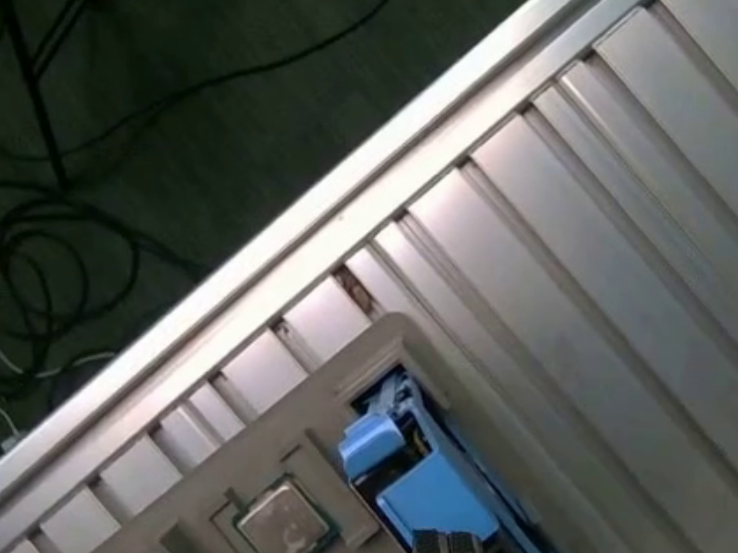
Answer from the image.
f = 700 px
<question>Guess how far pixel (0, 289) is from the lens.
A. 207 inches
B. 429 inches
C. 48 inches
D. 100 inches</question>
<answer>C</answer>
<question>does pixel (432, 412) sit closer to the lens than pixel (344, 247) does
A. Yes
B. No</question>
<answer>A</answer>
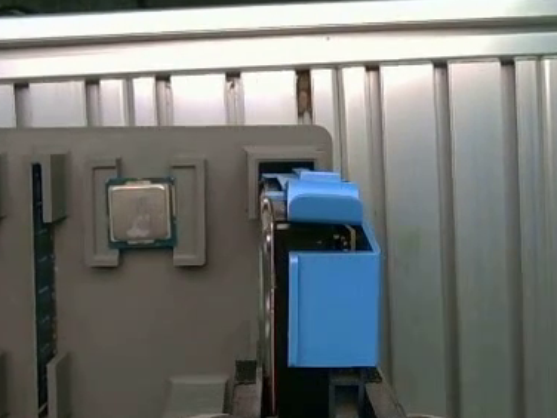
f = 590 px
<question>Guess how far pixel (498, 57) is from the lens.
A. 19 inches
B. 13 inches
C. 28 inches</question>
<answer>B</answer>
